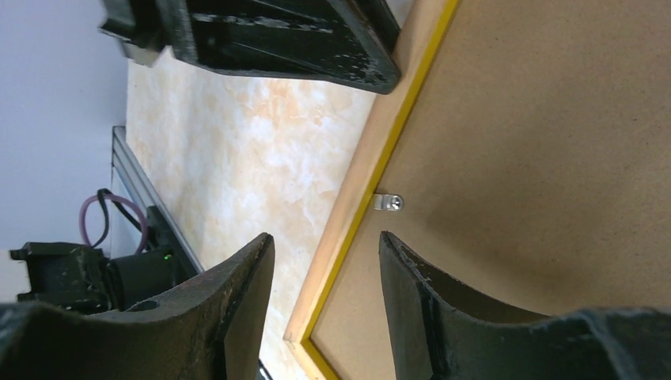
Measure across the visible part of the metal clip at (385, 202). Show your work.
Actual span ~ 1.5 cm
Endpoints: (373, 202), (403, 202)
Apparent span = 403 - 373 = 30 px
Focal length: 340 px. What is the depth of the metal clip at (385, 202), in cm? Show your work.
Depth = focal length * actual span / apparent span = 340 * 1.5 / 30 = 17.0 cm
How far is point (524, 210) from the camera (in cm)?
12.3
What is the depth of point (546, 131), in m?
0.116
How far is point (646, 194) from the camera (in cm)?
10.1
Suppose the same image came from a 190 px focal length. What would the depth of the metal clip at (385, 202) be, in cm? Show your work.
Depth = focal length * actual span / apparent span = 190 * 1.5 / 30 = 9.5 cm
